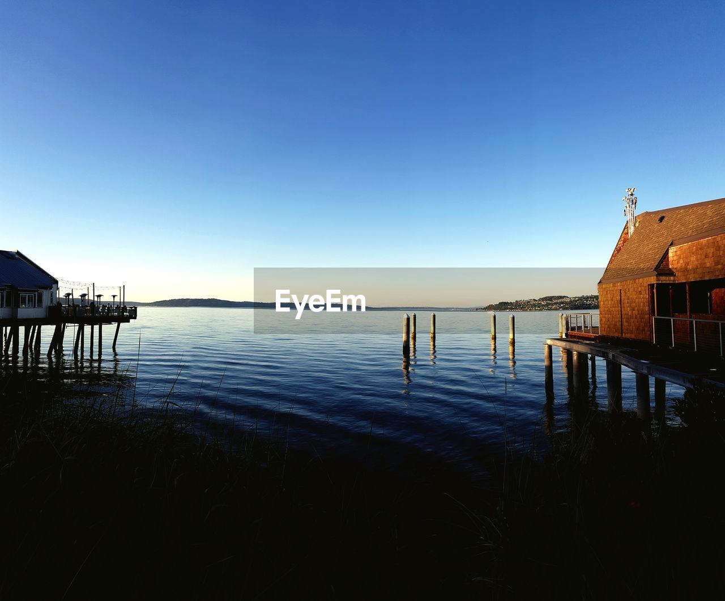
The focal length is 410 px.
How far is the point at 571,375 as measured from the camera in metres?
21.9

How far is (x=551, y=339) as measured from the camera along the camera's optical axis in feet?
68.6

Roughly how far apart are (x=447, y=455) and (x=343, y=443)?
3.03 m

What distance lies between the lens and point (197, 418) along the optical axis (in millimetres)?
14008

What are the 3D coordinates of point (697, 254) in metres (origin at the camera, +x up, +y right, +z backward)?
(2.08, 15.30, -18.70)

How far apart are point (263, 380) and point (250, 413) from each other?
8136 mm

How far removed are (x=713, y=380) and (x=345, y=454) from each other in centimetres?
916

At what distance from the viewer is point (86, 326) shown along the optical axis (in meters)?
68.1

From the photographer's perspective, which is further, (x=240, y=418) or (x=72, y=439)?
(x=240, y=418)

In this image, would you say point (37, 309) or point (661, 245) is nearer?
point (661, 245)

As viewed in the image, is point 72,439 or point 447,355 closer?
point 72,439

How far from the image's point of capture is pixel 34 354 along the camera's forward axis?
109 ft

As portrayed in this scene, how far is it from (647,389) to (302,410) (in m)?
11.7

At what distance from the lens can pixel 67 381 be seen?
2256cm

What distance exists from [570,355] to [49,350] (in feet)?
130

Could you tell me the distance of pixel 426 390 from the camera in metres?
20.8

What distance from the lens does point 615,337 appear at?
74.9ft

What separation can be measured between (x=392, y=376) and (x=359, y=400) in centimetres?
699

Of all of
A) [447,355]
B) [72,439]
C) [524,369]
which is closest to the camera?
[72,439]

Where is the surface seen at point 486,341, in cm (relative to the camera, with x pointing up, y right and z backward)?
(-511, 1540, -5094)

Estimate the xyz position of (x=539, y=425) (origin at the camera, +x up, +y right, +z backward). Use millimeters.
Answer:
(-4447, 6302, -14578)

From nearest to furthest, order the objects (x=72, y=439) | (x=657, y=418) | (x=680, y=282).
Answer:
(x=72, y=439) → (x=657, y=418) → (x=680, y=282)

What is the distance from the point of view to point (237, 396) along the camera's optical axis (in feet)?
61.1
